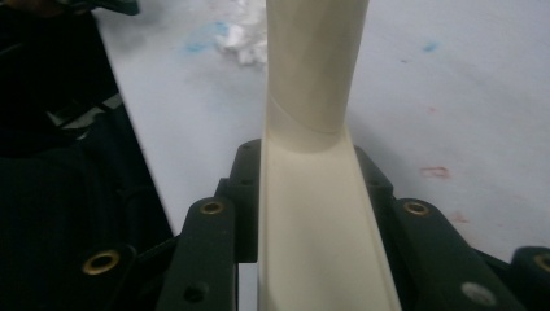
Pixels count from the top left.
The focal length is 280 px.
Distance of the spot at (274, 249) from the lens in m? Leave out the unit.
0.07
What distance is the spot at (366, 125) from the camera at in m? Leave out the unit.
0.19
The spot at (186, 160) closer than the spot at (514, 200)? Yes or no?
no
